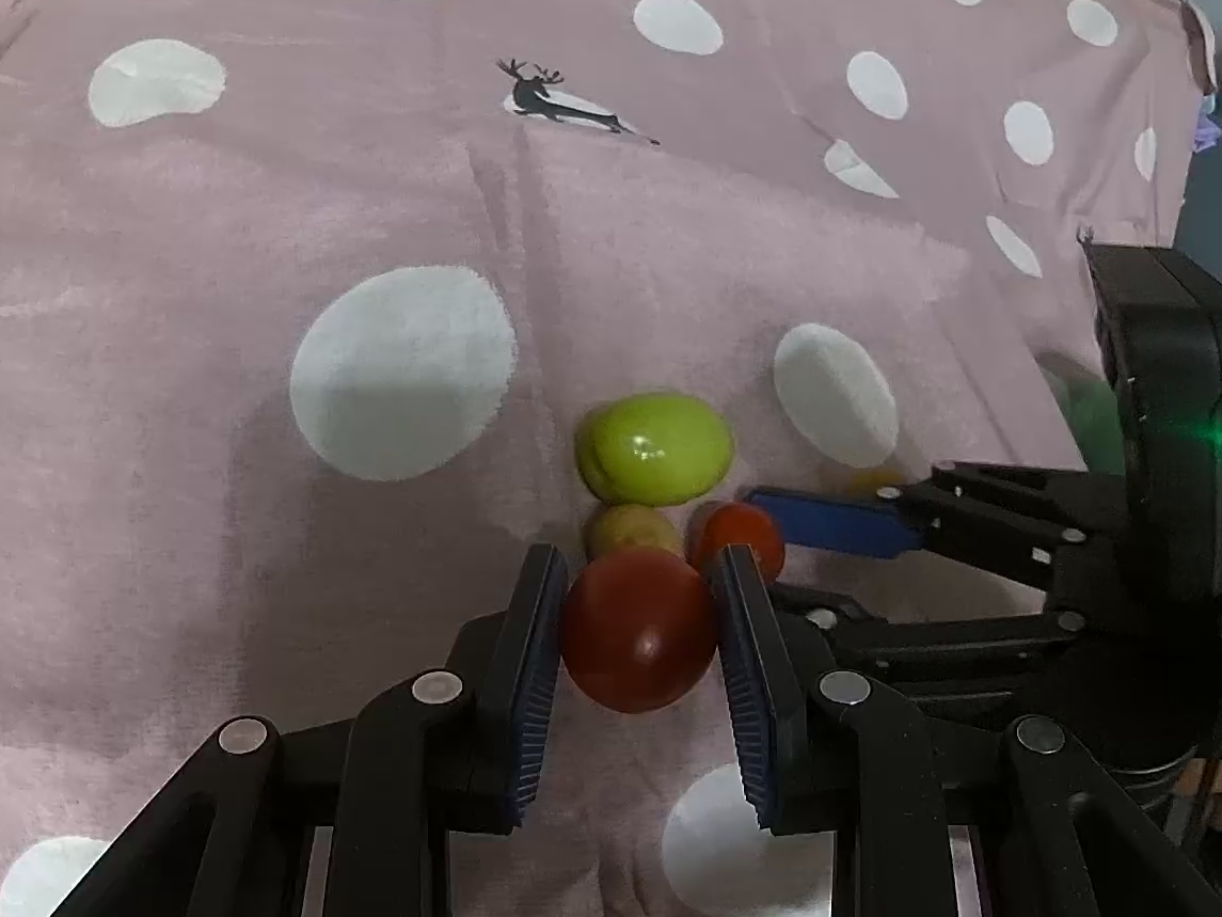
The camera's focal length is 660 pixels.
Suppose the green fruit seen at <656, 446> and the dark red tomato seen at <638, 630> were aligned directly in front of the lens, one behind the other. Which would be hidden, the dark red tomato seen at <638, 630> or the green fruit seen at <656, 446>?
The green fruit.
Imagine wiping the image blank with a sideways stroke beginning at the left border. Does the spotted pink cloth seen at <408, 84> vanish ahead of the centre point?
Yes.
